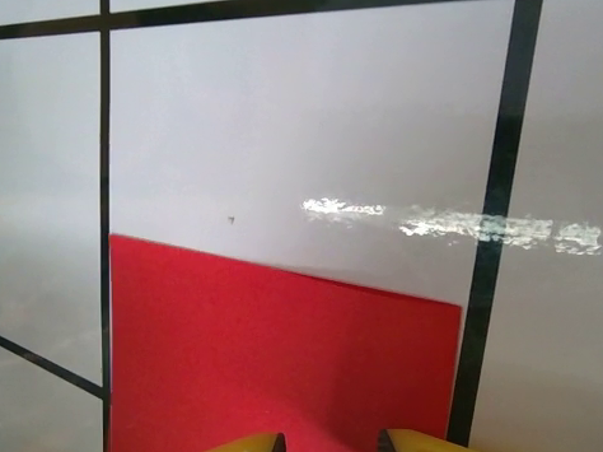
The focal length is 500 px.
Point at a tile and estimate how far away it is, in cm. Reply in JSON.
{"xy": [18, 101], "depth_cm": 14.8}
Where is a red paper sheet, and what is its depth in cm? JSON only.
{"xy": [233, 349], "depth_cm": 11.5}
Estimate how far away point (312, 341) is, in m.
0.102
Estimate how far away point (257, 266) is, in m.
0.107
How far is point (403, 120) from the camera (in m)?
0.086
